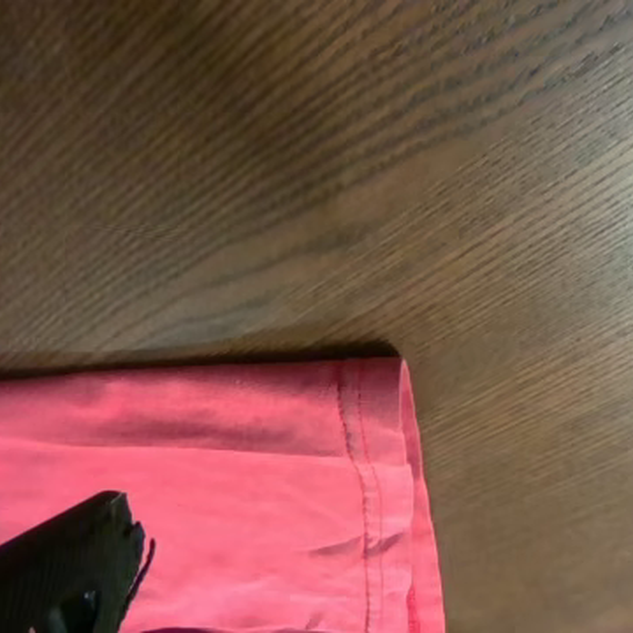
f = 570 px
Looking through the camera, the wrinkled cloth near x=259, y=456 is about 203 mm away.
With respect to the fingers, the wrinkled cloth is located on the left.
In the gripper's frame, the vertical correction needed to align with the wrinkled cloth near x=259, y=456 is 59 mm down.
